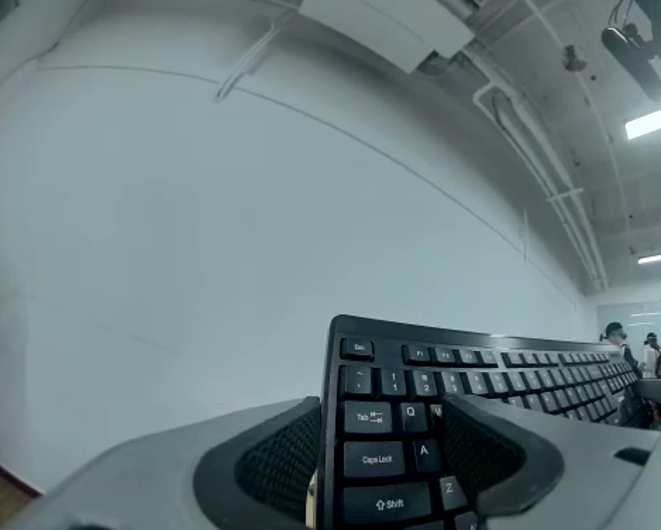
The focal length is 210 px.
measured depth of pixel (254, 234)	794 mm.
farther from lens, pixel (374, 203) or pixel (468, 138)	Pixel (468, 138).
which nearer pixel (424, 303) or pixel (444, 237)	Pixel (424, 303).
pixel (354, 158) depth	1044 mm.
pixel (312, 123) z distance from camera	1017 mm.
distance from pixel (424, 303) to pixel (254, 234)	822 mm.
